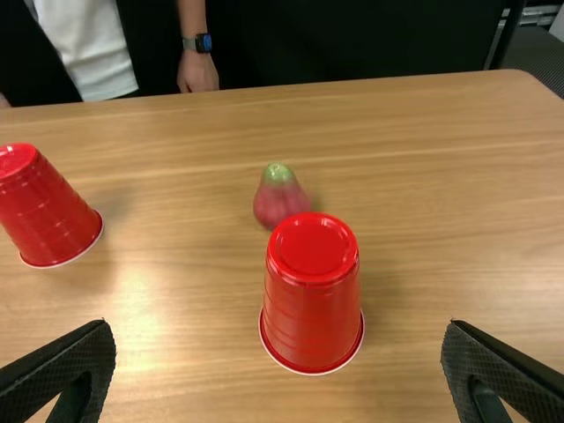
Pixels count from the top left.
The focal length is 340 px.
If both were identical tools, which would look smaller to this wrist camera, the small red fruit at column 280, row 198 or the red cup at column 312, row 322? The small red fruit.
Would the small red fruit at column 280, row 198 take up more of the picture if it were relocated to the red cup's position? Yes.
